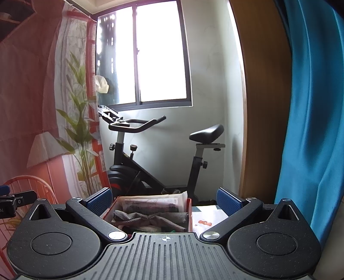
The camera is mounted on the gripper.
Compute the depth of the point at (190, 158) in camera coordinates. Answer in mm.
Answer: About 1381 millimeters.
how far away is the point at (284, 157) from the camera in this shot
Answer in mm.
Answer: About 457 millimeters.
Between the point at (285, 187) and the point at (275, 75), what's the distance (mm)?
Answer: About 518 millimeters.
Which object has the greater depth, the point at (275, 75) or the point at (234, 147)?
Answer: The point at (234, 147).
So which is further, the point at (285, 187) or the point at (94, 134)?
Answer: The point at (94, 134).
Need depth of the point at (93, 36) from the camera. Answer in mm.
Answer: About 824 millimeters.
